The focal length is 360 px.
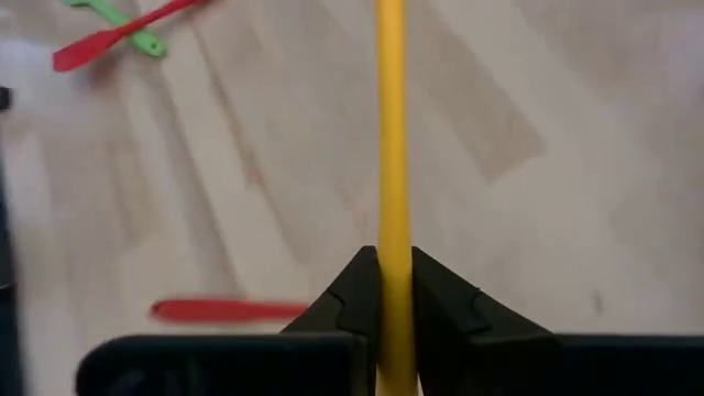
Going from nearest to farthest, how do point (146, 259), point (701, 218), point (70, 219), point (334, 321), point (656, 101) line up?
point (334, 321)
point (701, 218)
point (656, 101)
point (146, 259)
point (70, 219)

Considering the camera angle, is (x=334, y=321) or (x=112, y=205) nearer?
(x=334, y=321)

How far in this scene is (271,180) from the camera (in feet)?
0.92

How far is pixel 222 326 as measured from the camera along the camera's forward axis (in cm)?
25.0

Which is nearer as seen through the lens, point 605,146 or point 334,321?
point 334,321

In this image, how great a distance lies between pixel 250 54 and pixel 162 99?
93 mm

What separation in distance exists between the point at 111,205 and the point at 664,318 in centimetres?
40.6

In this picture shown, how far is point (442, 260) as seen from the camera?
23.6 cm

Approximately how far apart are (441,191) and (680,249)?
143 mm

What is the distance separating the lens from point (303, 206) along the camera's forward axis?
0.877 ft

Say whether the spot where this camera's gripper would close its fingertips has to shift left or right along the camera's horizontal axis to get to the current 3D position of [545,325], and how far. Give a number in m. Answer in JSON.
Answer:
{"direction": "right", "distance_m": 0.105}

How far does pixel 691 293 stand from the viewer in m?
0.20

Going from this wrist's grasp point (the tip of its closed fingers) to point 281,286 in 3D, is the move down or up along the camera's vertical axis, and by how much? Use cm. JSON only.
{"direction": "down", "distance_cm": 4.3}

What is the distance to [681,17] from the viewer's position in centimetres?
24.8

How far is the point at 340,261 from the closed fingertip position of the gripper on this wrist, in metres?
0.14

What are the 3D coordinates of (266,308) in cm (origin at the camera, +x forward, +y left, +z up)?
(24.6, 6.0, -7.5)

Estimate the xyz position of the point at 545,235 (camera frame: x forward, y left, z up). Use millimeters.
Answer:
(227, -123, -23)

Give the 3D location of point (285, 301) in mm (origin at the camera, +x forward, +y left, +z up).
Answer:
(249, 48, -72)

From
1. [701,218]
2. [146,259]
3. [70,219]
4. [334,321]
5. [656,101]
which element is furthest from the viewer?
[70,219]

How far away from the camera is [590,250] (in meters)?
0.22

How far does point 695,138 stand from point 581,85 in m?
0.07

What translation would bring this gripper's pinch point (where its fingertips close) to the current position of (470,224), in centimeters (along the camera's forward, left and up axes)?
(12.9, -6.8, 0.2)

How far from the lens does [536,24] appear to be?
27.0 centimetres

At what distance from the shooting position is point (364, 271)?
0.09 m

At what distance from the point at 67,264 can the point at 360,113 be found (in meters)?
0.28

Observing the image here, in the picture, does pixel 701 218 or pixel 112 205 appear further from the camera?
pixel 112 205

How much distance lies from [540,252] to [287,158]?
19.2cm
